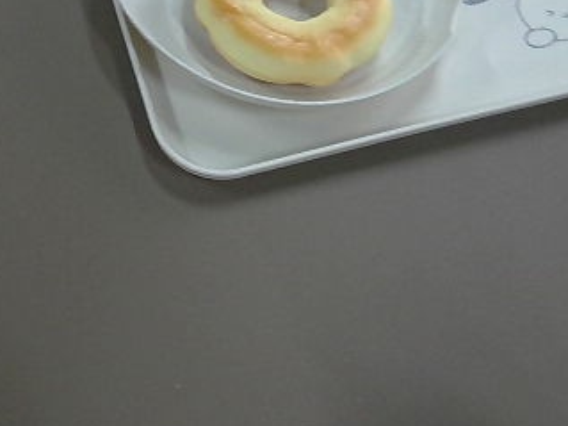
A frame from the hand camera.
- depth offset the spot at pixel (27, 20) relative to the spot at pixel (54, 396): 6.5 cm
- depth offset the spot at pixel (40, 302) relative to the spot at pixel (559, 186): -6.7 cm
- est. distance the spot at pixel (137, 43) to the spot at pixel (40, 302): 14.4 cm
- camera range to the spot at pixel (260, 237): 39.8 cm
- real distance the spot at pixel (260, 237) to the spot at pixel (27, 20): 16.9 cm
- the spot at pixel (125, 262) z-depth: 38.2 cm
